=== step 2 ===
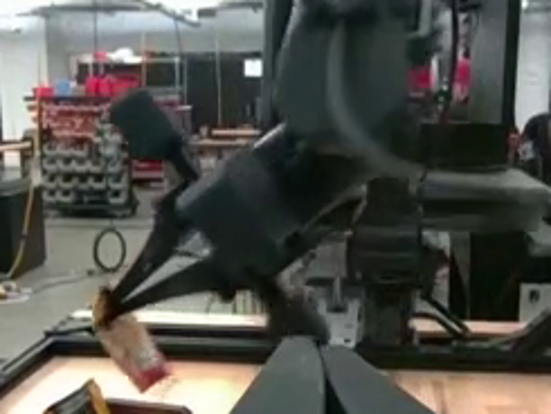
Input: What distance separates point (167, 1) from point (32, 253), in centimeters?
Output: About 180 cm
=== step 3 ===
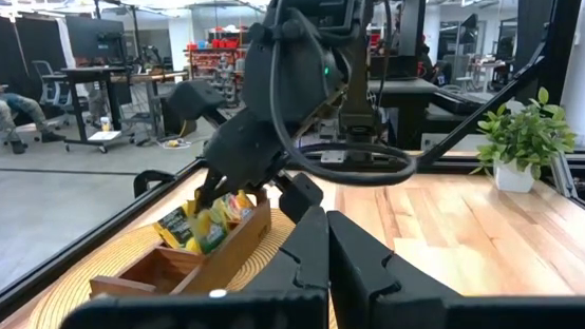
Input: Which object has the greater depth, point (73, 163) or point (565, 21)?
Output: Point (73, 163)
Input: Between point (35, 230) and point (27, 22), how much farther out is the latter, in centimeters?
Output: About 156 cm
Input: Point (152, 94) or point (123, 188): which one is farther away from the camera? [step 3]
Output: Point (152, 94)
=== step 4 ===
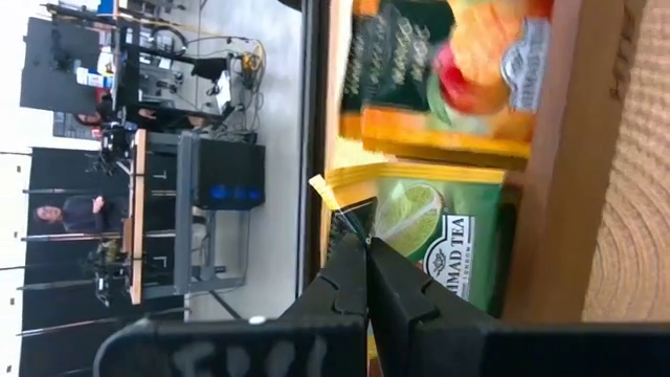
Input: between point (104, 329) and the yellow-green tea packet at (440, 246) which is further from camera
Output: Point (104, 329)
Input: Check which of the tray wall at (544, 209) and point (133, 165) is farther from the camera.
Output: Point (133, 165)
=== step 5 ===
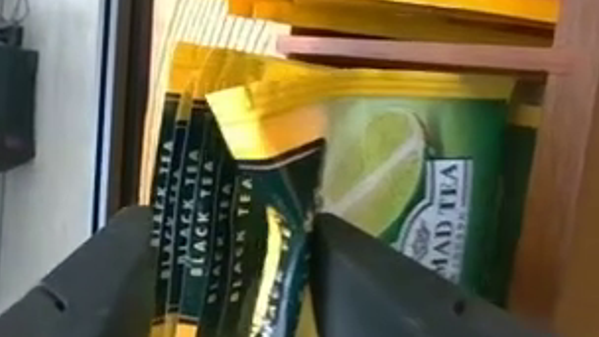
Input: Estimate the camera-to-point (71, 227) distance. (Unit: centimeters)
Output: About 208 cm
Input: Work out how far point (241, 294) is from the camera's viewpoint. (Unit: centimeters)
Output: About 12 cm
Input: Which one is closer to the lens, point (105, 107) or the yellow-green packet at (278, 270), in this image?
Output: The yellow-green packet at (278, 270)
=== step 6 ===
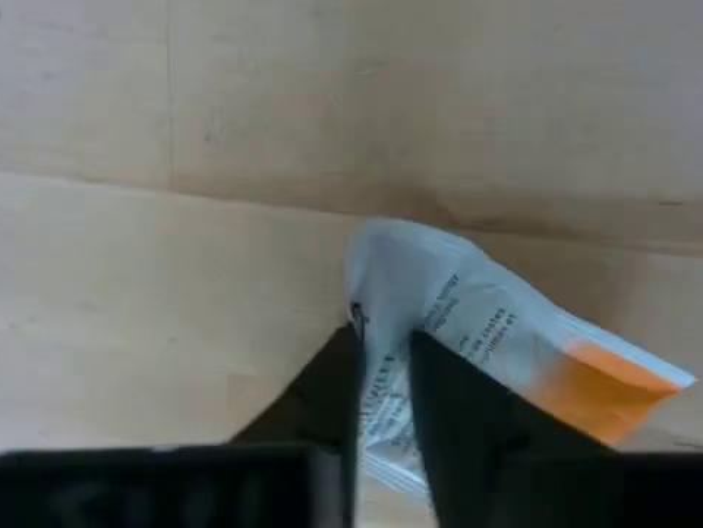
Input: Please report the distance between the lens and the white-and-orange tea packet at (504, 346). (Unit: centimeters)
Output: About 10 cm
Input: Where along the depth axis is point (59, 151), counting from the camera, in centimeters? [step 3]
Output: About 359 cm
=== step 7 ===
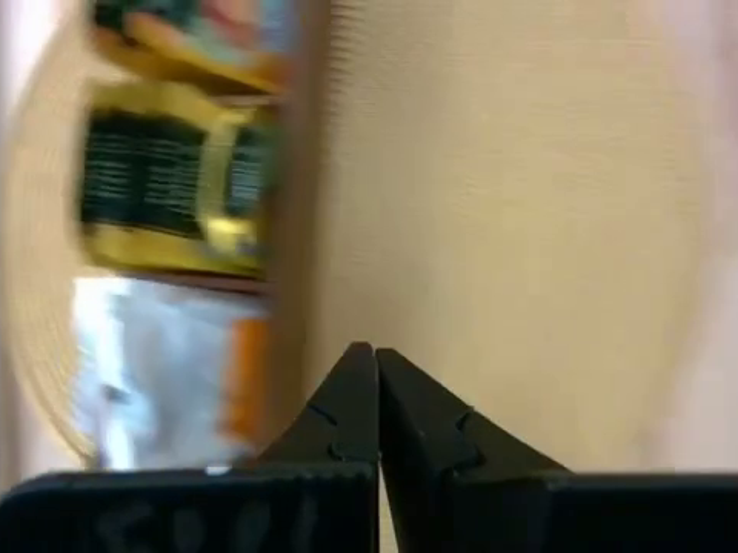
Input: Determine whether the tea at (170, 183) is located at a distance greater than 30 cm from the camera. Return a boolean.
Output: False
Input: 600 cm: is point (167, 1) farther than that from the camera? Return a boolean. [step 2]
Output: False
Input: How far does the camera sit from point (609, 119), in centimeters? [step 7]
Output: About 23 cm
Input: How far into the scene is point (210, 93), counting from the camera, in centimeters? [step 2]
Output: About 473 cm
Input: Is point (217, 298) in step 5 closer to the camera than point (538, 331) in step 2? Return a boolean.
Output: True
